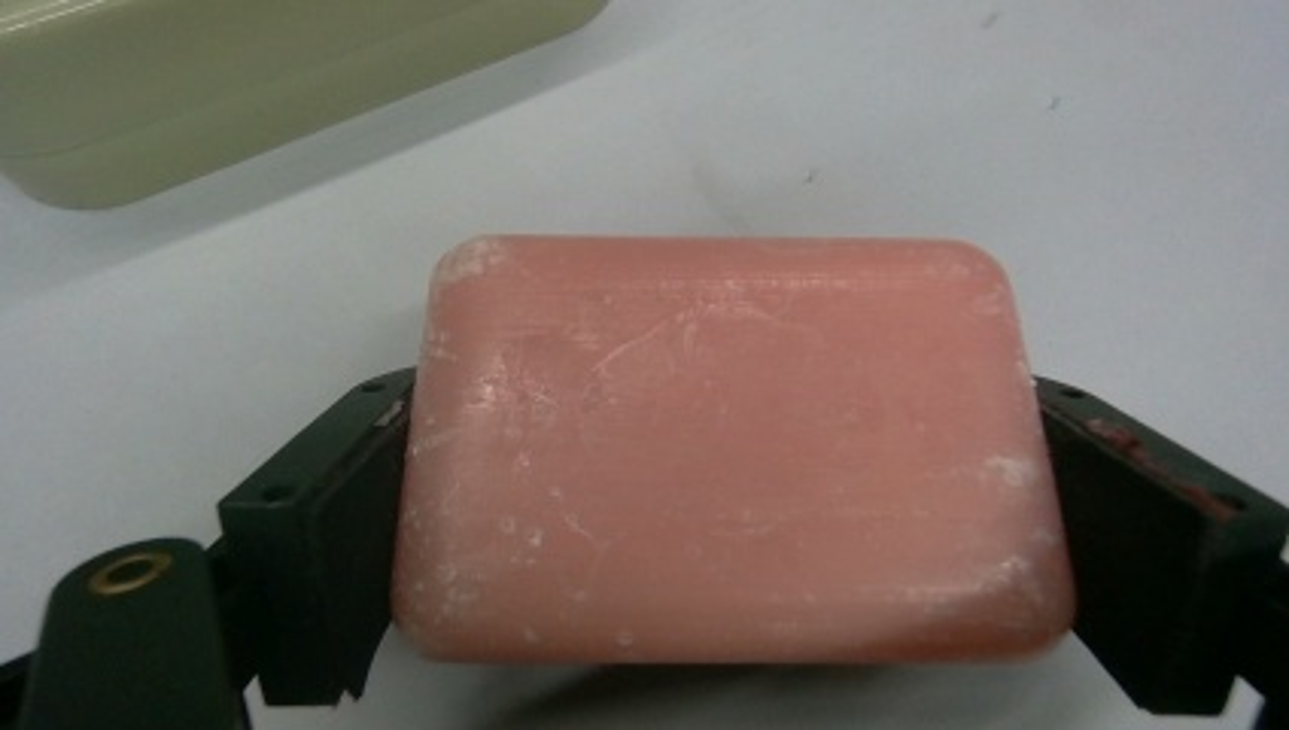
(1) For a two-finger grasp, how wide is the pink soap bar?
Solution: 4.6 centimeters.
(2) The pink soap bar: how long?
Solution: 6.9 centimeters.
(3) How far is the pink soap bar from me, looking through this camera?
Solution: 6.9 centimeters.
